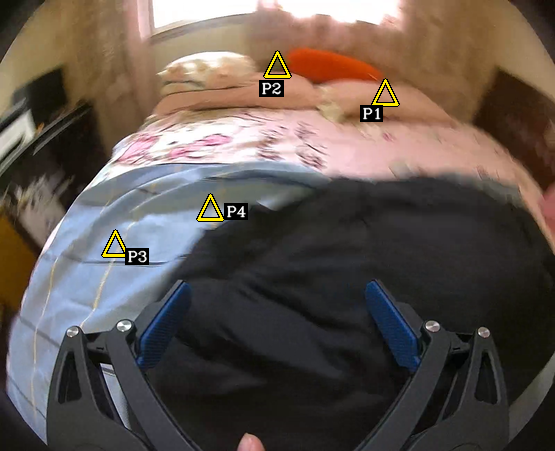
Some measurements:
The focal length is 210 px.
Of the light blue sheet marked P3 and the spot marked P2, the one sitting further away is the spot marked P2.
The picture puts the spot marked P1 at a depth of 63.9cm.
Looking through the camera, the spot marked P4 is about 31.1cm away.
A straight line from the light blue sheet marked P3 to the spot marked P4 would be 17.1cm long.
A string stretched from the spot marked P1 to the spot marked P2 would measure 49.9cm.
